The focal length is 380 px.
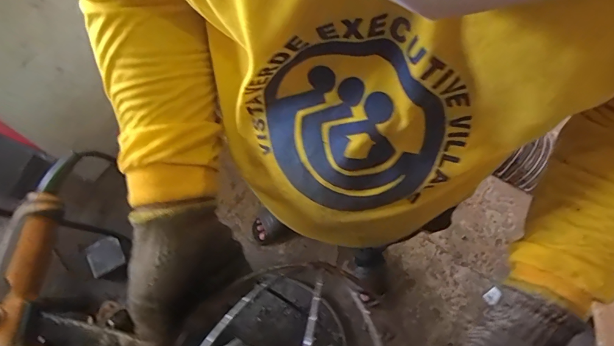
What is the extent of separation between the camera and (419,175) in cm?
27.7

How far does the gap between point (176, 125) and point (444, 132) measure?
0.696 feet

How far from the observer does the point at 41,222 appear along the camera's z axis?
33.5cm

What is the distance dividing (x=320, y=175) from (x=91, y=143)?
3.610ft

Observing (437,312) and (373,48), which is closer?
(373,48)

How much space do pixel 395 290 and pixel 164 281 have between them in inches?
40.87

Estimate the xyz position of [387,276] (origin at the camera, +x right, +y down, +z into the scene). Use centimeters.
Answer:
(26.0, 33.7, 121.9)

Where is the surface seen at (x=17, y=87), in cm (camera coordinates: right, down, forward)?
(-68.6, -20.3, 89.1)

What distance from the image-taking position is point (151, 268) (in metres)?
0.29

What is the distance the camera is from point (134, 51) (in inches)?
11.93

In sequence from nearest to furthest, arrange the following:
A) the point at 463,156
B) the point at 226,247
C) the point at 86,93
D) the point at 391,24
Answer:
1. the point at 391,24
2. the point at 463,156
3. the point at 226,247
4. the point at 86,93

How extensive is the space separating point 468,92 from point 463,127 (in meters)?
0.03

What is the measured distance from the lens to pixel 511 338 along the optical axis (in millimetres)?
297

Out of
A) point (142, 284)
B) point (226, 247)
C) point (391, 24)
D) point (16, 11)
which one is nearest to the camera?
point (391, 24)

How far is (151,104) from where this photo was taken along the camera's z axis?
311mm

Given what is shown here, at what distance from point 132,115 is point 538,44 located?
0.948 ft

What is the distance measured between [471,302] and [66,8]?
139.4 centimetres

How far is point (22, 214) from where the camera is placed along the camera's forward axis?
0.33 metres

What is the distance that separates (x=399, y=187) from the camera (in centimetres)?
28.4

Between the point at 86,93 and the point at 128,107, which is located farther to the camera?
the point at 86,93

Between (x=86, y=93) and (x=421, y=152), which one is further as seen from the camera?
(x=86, y=93)

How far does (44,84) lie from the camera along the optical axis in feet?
3.13

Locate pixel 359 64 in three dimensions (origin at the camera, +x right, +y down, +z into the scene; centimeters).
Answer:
(3.3, -6.7, 23.4)
